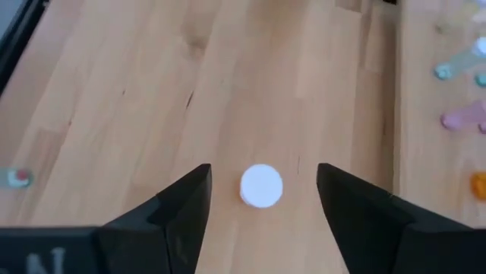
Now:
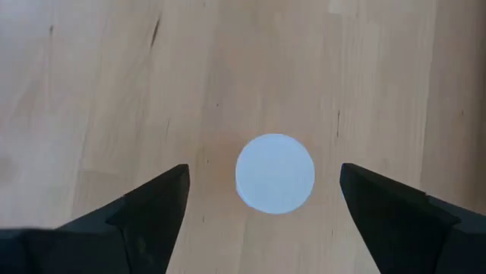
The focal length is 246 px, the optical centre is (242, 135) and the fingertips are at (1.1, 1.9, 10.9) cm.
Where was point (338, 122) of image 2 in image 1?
[298, 163]
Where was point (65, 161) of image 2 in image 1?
[121, 177]
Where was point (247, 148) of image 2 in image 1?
[245, 173]
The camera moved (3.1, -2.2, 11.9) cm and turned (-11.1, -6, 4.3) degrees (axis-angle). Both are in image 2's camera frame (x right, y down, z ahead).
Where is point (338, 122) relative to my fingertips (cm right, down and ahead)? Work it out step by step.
Match in image 1: (298, 163)
Lens distortion: small
Without the rotation = (298, 163) rotated by (11.1, 6, -4.3) degrees = (326, 110)
Parallax in x = 326 - 338 = -12 px
Pixels from centre = 326 - 242 = 84 px
Depth = (focal length · move right - pixels from centre · move ahead) / parallax = (246 · 3.1 - 84 · 11.9) / (-12) = (762.6 - 999.6) / (-12) = -237 / (-12) = 19.8 cm
Right of the camera = (x - centre x) · depth / focal length = (338 - 242) · 19.8 / 246 = 7.7 cm
Down from the camera = (y - centre y) · depth / focal length = (122 - 135) · 19.8 / 246 = -1.0 cm
Offset = (right, down, depth) - fingertips = (7.7, -1.0, 19.8) - (1.1, 1.9, 10.9) = (6.6, -2.9, 8.9) cm
Between the fingers? no
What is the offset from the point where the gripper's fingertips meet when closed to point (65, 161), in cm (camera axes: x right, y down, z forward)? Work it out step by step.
Match in image 1: (121, 177)
Lens distortion: small
Without the rotation = (121, 177) rotated by (11.1, 6, -4.3) degrees = (155, 136)
Parallax in x = 155 - 65 = 90 px
Pixels from centre = 155 - 242 = -87 px
Depth = (focal length · move right - pixels from centre · move ahead) / parallax = (246 · 3.1 - (-87) · 11.9) / 90 = (762.6 - (-1035.3)) / 90 = 1797.9 / 90 = 20.0 cm
Right of the camera ≈ -14.6 cm
Down from the camera ≈ 2.2 cm
Offset = (right, down, depth) - fingertips = (-14.6, 2.2, 20.0) - (1.1, 1.9, 10.9) = (-15.7, 0.3, 9.1) cm
Between the fingers? no
